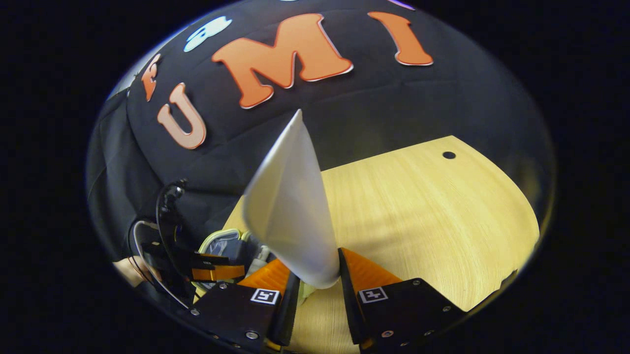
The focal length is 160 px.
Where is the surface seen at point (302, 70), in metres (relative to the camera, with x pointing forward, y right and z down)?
(0.331, -0.035, -0.348)

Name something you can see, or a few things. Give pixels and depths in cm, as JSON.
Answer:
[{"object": "white tube", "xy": [290, 206], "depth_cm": 7.1}]

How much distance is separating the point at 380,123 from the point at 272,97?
360 mm

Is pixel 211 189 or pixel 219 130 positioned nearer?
pixel 219 130

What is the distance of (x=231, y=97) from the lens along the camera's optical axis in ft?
1.230

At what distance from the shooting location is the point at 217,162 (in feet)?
1.885

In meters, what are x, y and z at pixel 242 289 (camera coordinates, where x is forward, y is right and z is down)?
(0.066, -0.044, 0.075)

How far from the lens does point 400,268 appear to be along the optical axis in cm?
24.8

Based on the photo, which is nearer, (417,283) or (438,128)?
(417,283)

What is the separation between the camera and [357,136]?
51.8 cm

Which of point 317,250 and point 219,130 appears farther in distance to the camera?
point 219,130

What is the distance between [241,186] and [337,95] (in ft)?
1.947

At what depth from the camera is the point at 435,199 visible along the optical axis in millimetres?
337

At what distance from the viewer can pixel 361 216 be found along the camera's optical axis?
16.08 inches

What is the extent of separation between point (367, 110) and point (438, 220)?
1.364 feet

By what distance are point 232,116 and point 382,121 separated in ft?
1.644

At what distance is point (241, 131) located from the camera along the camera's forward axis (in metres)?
0.475

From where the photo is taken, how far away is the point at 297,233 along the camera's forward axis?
0.073 m
